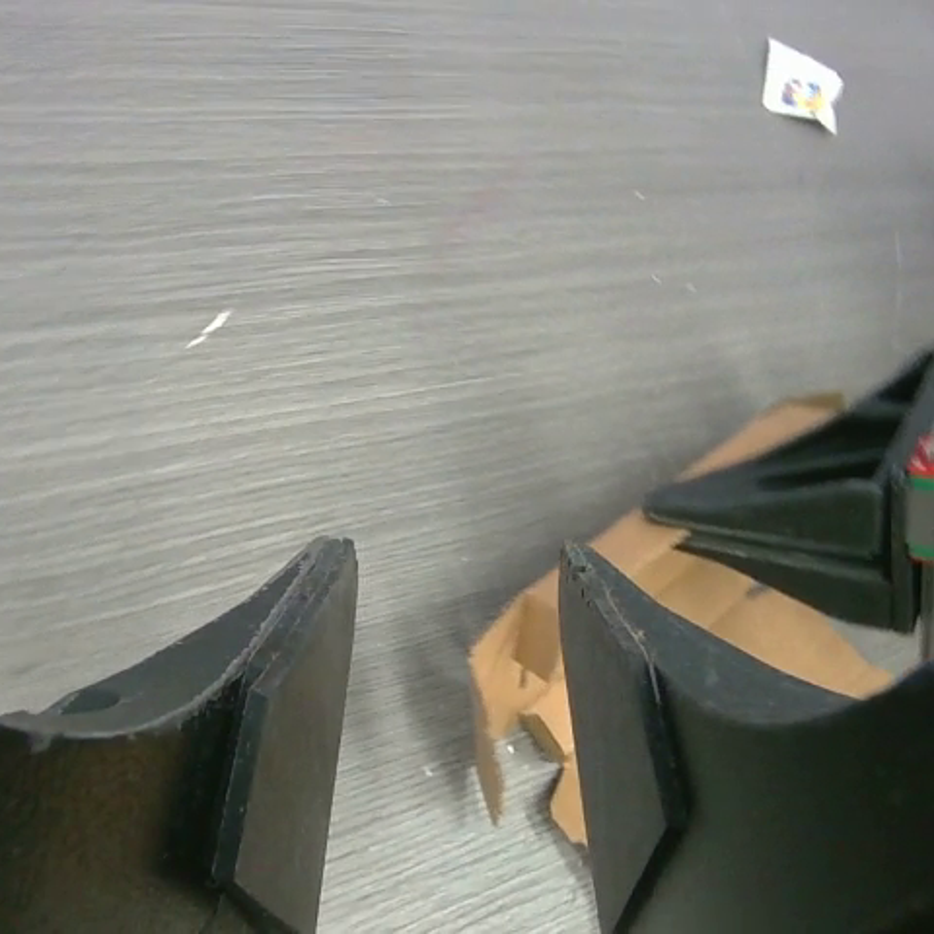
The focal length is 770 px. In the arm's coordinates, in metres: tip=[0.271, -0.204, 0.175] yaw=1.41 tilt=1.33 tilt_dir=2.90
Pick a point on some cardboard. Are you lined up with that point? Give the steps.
Cardboard: at (516, 660)
Where the gripper would land if it went straight down: (331, 691)
Error right in the image ≈ 0.054 m
Error up in the image ≈ 0.005 m
Image right, in the arm's axes = (cos(yaw), sin(yaw)) = (cos(1.41), sin(1.41)) = (0.160, 0.987)
Image up, in the arm's axes = (-sin(yaw), cos(yaw)) = (-0.987, 0.160)
Move = error right × image right + error up × image up = 0.054 × (0.160, 0.987) + 0.005 × (-0.987, 0.160) = (0.004, 0.054) m
Target = tip + move = (0.271, -0.204) + (0.004, 0.054) = (0.275, -0.150) m
Length of the move = √(0.004² + 0.054²) = 0.054 m
Lined up (within 0.02 m)? 0.054 ≥ 0.02, so no
